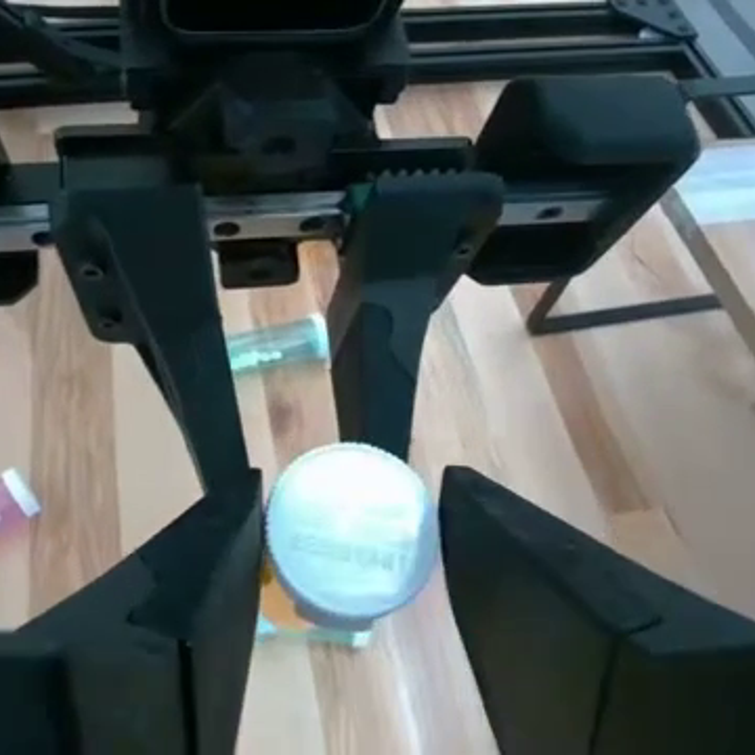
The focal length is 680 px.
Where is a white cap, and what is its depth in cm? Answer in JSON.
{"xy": [353, 531], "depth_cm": 9.6}
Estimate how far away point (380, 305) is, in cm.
13.5
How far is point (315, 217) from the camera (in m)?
0.16
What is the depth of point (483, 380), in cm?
41.3
